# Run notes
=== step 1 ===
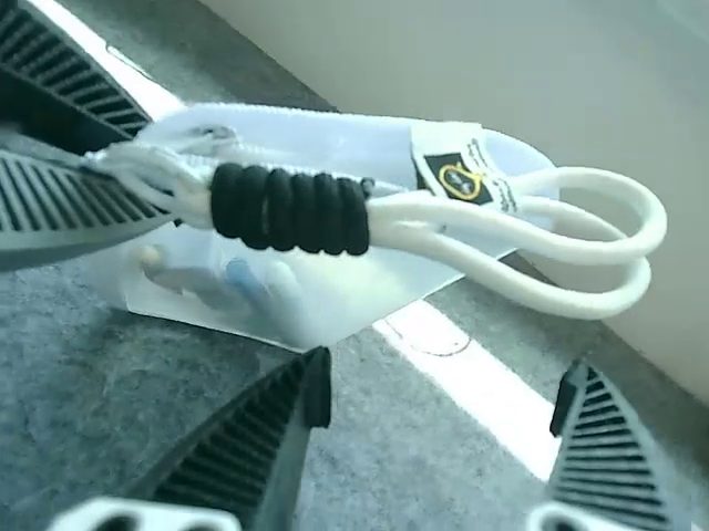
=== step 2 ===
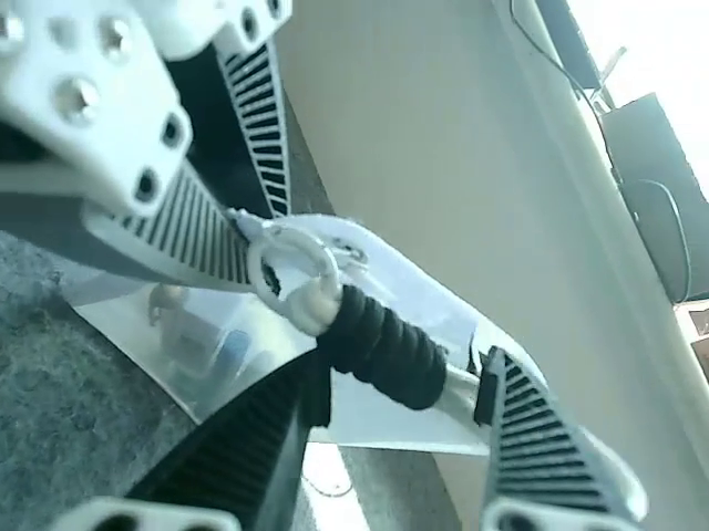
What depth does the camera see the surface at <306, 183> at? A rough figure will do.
approx. 53 centimetres
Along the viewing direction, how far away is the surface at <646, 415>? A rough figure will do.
approx. 44 centimetres
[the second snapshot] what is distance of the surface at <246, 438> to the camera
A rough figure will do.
approx. 9 centimetres
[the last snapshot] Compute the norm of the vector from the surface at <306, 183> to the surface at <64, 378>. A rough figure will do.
approx. 34 centimetres
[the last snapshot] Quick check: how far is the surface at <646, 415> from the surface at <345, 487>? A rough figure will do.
approx. 27 centimetres
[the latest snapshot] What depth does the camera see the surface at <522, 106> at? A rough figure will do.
approx. 47 centimetres
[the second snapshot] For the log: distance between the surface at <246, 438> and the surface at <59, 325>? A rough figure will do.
approx. 20 centimetres
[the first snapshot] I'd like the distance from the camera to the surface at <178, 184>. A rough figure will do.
approx. 12 centimetres
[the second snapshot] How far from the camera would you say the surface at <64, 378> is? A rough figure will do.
approx. 24 centimetres
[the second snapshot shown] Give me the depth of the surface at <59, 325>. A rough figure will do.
approx. 25 centimetres
